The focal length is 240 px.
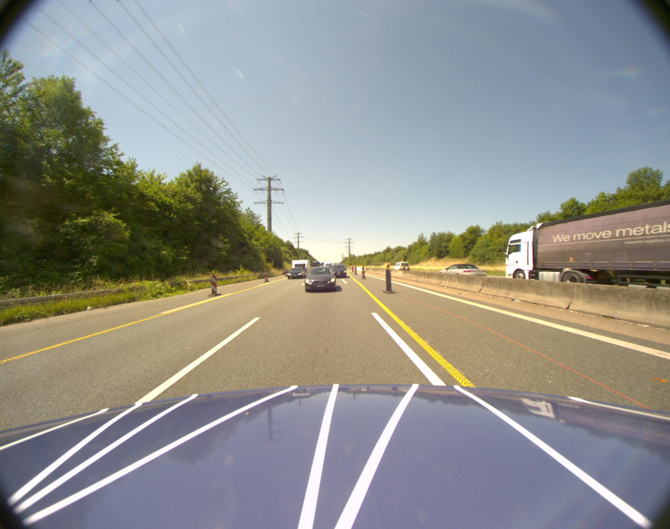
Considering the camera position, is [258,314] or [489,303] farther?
[489,303]

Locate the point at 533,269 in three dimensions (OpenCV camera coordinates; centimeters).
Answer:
(1318, 13, 1575)

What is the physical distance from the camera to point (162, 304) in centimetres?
1174

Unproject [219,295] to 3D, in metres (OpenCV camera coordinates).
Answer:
(-7.41, 1.77, 14.99)

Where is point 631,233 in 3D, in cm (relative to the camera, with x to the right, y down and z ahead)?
(1323, -149, 1055)

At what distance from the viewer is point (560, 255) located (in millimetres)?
13913

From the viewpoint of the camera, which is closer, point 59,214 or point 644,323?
point 644,323

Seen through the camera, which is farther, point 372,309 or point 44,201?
point 44,201

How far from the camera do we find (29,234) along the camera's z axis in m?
12.5

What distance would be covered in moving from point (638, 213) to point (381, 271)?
75.7ft

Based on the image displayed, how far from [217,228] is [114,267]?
2246 centimetres

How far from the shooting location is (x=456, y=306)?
8.49 m

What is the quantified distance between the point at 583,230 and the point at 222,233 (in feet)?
120

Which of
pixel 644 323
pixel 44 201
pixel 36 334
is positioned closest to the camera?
pixel 644 323

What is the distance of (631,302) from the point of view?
214 inches

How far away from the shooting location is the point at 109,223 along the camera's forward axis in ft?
46.6

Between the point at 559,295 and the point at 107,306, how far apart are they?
18.0 meters

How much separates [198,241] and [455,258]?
5461 cm

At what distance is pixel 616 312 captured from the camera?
5.69 m

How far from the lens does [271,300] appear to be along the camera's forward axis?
11.7 m

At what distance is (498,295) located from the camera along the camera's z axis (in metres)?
9.74

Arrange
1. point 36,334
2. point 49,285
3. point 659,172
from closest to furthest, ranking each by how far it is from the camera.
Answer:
point 36,334 < point 49,285 < point 659,172

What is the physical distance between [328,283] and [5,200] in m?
18.6
